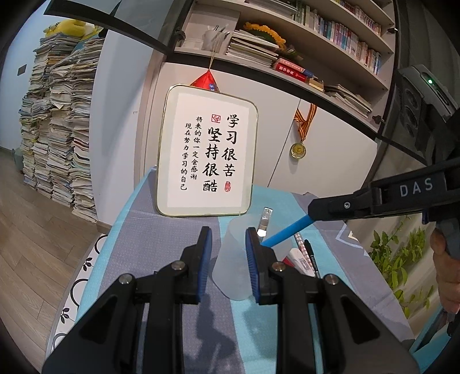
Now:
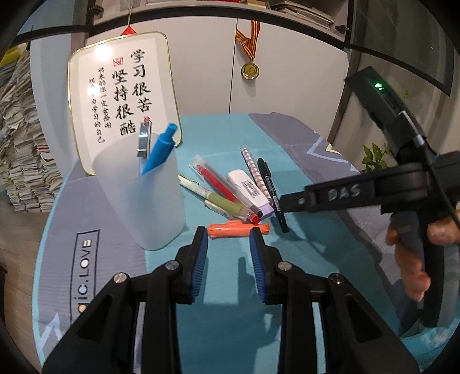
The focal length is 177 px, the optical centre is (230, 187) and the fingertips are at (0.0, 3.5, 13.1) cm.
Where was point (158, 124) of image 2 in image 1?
[235, 192]
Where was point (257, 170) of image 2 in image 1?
[305, 249]
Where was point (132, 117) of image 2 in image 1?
[217, 177]
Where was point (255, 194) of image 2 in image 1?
[307, 269]
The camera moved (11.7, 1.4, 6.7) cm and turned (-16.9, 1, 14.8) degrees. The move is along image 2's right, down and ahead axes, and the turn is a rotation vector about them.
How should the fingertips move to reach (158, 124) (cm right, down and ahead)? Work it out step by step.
In image 1: (235, 192)
Lens distortion: too large to triangulate
Depth by eye: about 27.3 cm
Right of the camera: about -12.6 cm
Down from the camera: about -10.9 cm
From the fingertips = (right, down, depth) - fingertips = (-12.6, -10.9, 27.3) - (0.0, 3.5, 13.1) = (-12.6, -14.4, 14.2) cm
Is that point where the fingertips would close? no
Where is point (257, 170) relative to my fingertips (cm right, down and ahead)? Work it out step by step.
In image 1: (305, 249)
Lens distortion: too large to triangulate
Depth by eye: about 26.2 cm
Right of the camera = (x - centre x) * depth / focal length = (257 - 230) * 26.2 / 177 = 4.0 cm
Down from the camera = (y - centre y) * depth / focal length = (170 - 187) * 26.2 / 177 = -2.5 cm
From the fingertips = (right, down, depth) - fingertips = (4.0, -2.5, 26.2) - (0.0, 3.5, 13.1) = (4.0, -6.0, 13.1) cm
Is that point where the fingertips would close? no
